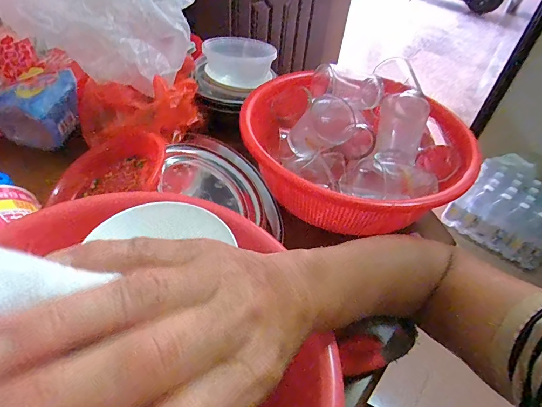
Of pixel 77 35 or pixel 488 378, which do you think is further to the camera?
pixel 77 35

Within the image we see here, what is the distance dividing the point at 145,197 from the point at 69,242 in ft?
0.245

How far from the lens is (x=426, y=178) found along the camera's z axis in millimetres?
408

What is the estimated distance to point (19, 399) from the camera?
0.096m

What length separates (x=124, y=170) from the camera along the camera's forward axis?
1.515ft

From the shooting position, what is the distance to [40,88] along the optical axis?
19.43 inches

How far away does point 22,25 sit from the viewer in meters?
0.427

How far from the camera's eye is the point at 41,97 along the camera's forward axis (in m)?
0.487

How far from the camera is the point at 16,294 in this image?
112 mm

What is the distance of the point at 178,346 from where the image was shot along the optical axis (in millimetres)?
110

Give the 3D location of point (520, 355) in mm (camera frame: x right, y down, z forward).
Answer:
(164, 100, 237)

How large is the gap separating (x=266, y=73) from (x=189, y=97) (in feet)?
0.478

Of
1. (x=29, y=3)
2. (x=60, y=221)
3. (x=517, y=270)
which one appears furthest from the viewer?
(x=517, y=270)

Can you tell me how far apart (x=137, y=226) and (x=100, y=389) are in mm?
196

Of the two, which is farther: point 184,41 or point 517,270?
point 517,270

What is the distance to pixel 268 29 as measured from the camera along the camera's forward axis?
1.282 metres

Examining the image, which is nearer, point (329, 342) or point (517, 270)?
point (329, 342)

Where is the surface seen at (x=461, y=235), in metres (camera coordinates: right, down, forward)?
(0.832, 0.140, 1.568)

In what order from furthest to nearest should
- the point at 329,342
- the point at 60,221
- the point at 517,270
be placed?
the point at 517,270
the point at 60,221
the point at 329,342

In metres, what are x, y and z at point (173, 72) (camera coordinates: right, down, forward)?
(-0.132, -0.177, 0.488)

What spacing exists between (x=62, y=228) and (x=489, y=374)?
0.362 m

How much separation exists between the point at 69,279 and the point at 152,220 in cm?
16.8

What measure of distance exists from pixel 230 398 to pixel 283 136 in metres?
0.408
